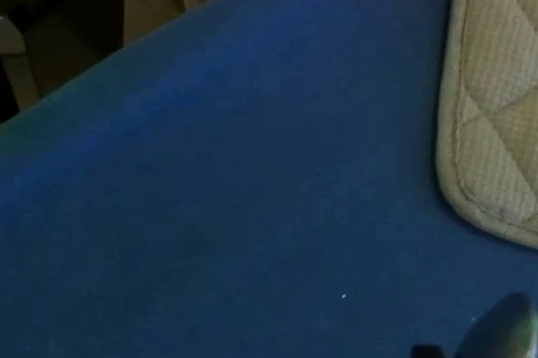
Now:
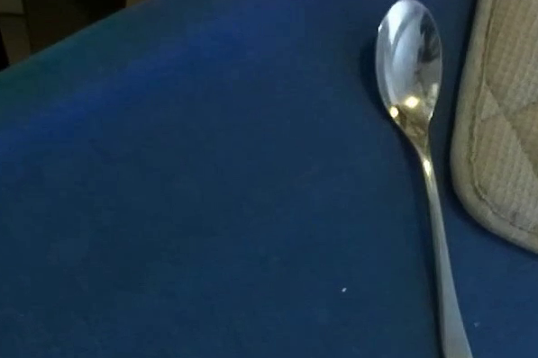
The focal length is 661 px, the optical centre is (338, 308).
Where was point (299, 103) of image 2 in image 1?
[287, 124]
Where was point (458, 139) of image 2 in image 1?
[441, 144]
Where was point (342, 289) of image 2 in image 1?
[342, 294]
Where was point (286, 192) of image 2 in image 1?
[281, 208]
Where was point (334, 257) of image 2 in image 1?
[332, 265]
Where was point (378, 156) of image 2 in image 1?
[367, 167]
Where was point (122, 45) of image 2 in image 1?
[118, 85]
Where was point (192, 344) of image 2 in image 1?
out of view
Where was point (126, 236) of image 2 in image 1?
[135, 261]
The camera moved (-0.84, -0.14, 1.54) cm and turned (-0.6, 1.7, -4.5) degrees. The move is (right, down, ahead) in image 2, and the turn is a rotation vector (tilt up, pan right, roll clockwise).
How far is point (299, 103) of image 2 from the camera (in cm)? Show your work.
In image 1: (287, 124)
Lens distortion: small
Corrected for the turn = (287, 124) rotated by (0.6, -1.7, 4.5) degrees = (282, 112)
Disparity in x = 282 - 299 = -17 px
Pixels from centre = 282 - 338 = -56 px
Depth = (focal length * move right - pixels from centre * move ahead) / disparity = (661 * (-0.84) - (-56) * 1.54) / (-17) = (-555.24 - (-86.24)) / (-17) = -469 / (-17) = 27.6 cm
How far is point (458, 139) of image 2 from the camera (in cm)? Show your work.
In image 1: (441, 144)
Lens distortion: small
Corrected for the turn = (441, 144) rotated by (0.6, -1.7, 4.5) degrees = (434, 145)
Disparity in x = 434 - 458 = -24 px
Pixels from centre = 434 - 338 = 96 px
Depth = (focal length * move right - pixels from centre * move ahead) / disparity = (661 * (-0.84) - 96 * 1.54) / (-24) = (-555.24 - 147.84) / (-24) = -703.08 / (-24) = 29.3 cm
